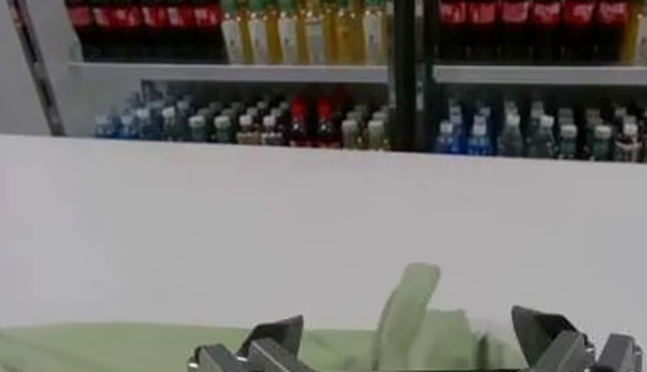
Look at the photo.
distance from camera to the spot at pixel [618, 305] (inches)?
13.7 in.
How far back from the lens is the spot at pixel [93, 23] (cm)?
148.2 cm.
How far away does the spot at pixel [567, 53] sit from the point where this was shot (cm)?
117.5 cm.
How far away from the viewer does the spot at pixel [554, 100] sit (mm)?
1388 mm.
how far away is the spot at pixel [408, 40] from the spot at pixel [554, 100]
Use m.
0.507 m.
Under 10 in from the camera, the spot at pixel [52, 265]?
No.
